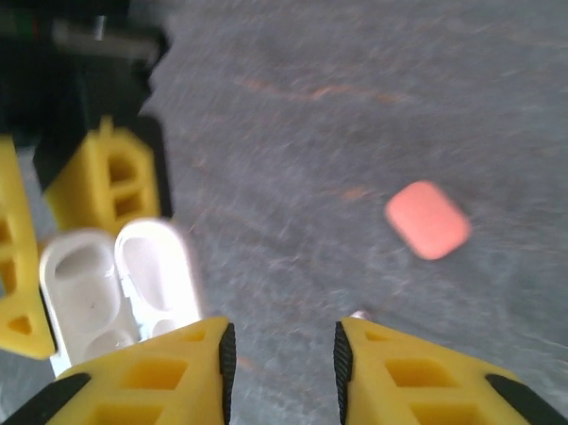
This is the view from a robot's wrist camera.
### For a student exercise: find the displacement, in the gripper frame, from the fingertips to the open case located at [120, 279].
Left by 5.0 cm, then up by 0.1 cm, then forward by 2.0 cm

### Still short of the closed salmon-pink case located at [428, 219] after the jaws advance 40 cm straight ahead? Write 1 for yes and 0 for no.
0

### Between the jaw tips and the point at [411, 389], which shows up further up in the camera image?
The jaw tips

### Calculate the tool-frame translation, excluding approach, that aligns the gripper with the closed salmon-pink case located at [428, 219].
Right by 11.0 cm, then down by 6.7 cm

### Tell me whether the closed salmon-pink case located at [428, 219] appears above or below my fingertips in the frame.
Above

